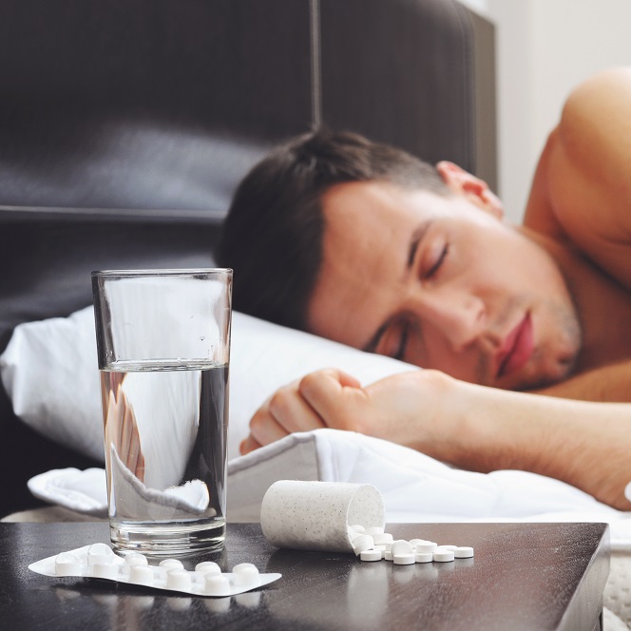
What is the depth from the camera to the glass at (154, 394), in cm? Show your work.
Edge pixels: (161, 269), (161, 555)
True span across the view ~ 14.5 cm
Span in the image = 555 - 269 = 286 px
Focal length ~ 1980 px
Distance = focal length * true span / span in the image = 1980 * 14.5 / 286 = 100.4 cm
